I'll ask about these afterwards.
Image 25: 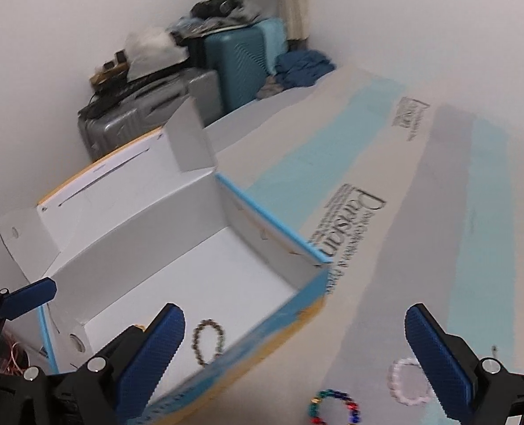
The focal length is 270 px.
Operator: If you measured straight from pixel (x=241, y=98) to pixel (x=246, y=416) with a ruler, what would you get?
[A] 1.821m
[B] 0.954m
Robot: [B]
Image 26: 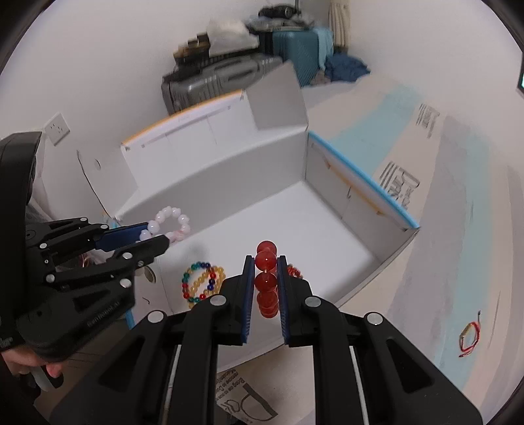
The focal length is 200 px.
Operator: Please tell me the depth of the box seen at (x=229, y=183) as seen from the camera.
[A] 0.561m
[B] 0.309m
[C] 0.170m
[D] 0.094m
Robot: [B]
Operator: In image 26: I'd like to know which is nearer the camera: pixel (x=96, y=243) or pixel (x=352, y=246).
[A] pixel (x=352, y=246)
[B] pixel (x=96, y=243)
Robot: [B]
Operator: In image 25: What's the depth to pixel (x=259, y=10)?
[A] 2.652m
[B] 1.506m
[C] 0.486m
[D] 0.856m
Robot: [D]
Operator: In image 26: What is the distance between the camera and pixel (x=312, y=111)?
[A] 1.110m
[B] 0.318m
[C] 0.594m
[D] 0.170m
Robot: [C]
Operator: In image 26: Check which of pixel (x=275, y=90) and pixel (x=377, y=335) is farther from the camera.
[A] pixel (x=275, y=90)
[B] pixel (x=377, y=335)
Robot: [A]
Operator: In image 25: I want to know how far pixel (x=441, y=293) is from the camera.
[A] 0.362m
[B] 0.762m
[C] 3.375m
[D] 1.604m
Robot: [A]
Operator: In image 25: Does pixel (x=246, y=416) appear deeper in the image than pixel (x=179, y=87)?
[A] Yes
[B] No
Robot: [B]
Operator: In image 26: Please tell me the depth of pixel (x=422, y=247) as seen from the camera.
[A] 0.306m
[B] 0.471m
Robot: [A]
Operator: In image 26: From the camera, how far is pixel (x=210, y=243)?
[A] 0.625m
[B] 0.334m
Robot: [B]
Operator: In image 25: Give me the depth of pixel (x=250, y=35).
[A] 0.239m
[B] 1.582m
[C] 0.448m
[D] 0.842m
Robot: [D]
